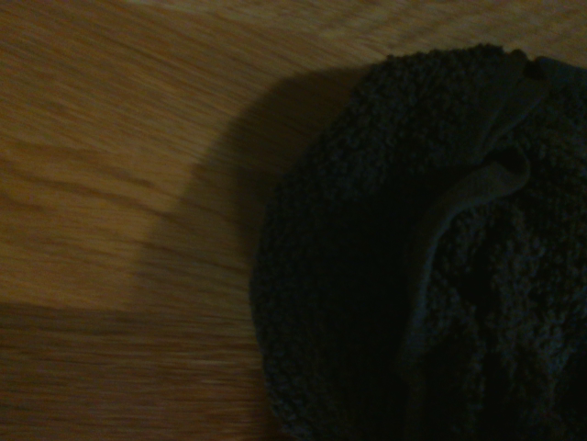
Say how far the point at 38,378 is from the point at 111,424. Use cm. 2.4 centimeters
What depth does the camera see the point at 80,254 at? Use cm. 15.5 centimeters
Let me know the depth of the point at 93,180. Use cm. 15.5 centimeters
